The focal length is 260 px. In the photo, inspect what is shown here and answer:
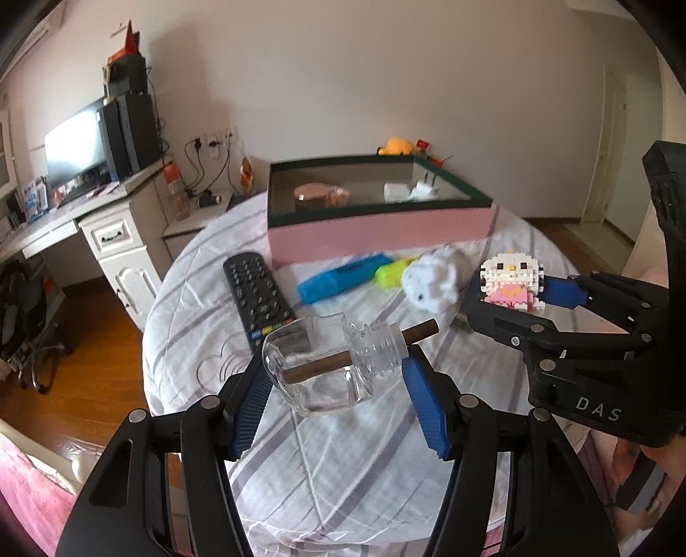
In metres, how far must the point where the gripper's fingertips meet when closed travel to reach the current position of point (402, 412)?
0.07

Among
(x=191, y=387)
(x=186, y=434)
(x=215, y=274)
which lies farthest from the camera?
(x=215, y=274)

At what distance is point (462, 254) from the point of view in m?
0.22

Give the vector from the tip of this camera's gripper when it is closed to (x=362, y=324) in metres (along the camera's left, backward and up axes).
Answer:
(-0.022, -0.080, 0.001)

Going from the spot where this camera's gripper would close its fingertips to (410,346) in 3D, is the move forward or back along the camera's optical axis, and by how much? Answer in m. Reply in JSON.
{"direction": "back", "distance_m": 0.023}

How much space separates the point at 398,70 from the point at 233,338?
1.50 m

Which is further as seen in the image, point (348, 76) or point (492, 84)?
point (492, 84)

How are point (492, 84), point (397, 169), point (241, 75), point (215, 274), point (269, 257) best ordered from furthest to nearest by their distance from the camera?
point (492, 84)
point (241, 75)
point (397, 169)
point (269, 257)
point (215, 274)

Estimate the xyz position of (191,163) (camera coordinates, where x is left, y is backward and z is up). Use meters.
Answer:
(0.747, -1.112, 0.606)

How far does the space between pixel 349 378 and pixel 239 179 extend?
1.38 meters

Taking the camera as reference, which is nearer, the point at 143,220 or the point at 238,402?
the point at 238,402

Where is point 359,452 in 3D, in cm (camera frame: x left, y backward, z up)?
(-1.3, -13.0, -9.8)

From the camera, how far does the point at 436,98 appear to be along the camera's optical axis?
3.823 feet

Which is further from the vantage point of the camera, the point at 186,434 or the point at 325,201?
the point at 325,201

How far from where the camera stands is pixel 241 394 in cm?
7.8

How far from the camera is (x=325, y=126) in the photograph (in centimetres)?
118.4

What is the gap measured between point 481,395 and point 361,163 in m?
0.42

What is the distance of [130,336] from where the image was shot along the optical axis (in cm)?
104.5

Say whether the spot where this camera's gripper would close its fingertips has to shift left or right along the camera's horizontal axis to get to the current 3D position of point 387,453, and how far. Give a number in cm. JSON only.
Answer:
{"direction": "right", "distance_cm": 3.0}

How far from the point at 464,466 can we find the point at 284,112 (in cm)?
139.7

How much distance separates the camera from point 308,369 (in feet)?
0.33

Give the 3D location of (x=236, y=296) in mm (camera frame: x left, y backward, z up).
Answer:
(89, -223, -13)

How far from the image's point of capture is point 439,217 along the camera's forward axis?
0.28m

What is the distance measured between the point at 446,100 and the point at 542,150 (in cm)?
107.2

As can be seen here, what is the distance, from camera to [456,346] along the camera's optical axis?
18.7 centimetres

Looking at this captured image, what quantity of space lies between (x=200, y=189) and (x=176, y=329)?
127.4cm

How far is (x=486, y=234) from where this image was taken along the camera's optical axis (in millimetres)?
311
